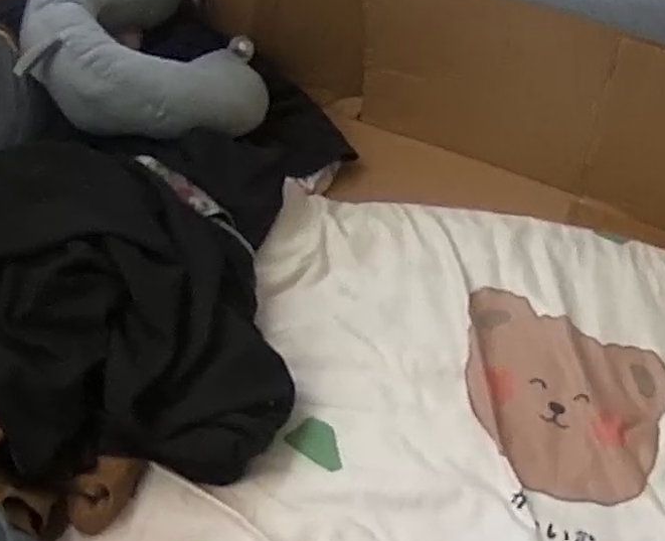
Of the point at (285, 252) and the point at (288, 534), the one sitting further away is the point at (285, 252).
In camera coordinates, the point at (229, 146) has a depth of 0.748 meters.
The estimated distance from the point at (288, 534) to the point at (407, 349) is 0.206 meters.
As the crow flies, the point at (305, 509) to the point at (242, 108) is 0.428 meters.
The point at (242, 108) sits 0.798 meters from the camera.
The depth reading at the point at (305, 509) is 0.587 meters.
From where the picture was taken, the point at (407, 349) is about 0.684 meters away.
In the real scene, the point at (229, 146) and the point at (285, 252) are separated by 0.121 meters, point to point.
